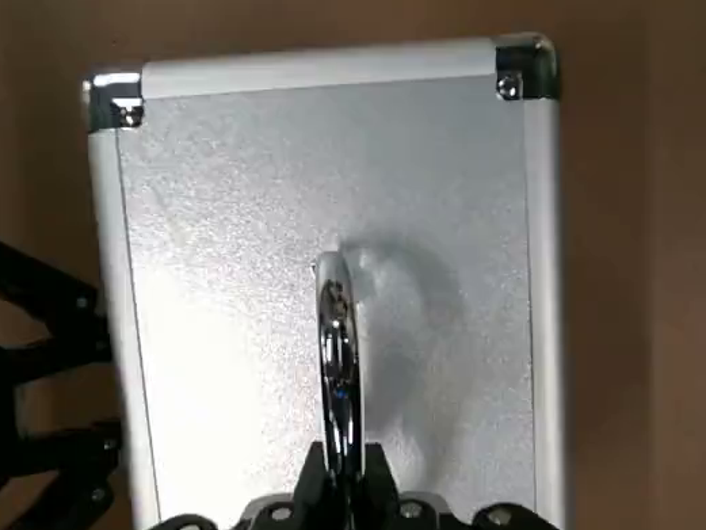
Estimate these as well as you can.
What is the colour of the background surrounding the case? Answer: Brown
From where this photo was taken, how far away is the thin flat metal handle @ (336, 334) (mm)? Answer: 140 mm
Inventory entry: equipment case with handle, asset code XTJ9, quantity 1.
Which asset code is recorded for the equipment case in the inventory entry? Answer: XTJ9
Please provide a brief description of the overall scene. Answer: A metallic case with shiny corner fittings and a curved handle is viewed from close range against a plain background. Dark mechanical parts are visible at the left side and along the bottom of the view.
Find the distance between pixel (191, 416) and the camera. Use mm. Answer: 185 mm
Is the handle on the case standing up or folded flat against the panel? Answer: The handle is standing up from the panel.
